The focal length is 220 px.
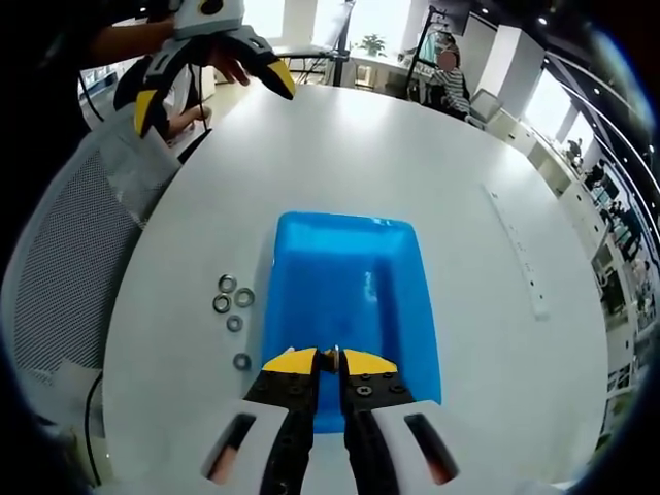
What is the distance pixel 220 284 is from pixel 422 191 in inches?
12.03

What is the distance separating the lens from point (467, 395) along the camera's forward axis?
15.7 centimetres

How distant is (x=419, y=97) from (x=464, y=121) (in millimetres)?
554

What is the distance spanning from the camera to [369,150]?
35.6 cm

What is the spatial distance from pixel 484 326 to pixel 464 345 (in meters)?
0.042

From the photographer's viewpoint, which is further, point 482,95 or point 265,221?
point 482,95

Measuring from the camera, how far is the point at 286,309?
18.9cm

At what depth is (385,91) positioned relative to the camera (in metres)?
2.115

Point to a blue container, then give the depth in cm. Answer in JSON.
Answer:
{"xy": [345, 226], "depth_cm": 19.3}

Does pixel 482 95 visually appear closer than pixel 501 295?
No

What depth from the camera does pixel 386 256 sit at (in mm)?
221

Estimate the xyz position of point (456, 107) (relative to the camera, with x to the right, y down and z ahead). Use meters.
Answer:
(1.186, -1.373, 1.489)

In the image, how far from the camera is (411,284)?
0.589ft

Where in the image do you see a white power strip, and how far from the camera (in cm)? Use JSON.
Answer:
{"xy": [513, 249], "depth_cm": 28.2}

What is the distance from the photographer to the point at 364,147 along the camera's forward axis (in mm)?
357

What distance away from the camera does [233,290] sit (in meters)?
0.192

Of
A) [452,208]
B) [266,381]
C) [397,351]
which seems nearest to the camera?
[266,381]

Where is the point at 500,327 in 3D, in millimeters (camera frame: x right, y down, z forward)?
(214, 96, 203)

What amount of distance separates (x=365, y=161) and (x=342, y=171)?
0.178 feet
